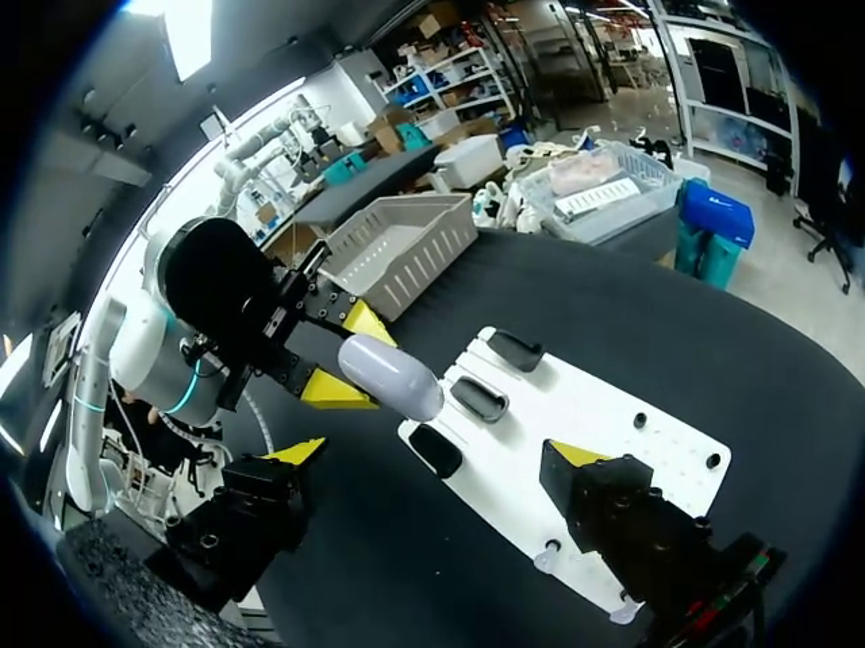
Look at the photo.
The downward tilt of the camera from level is 40°.
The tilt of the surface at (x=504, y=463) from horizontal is 1°.
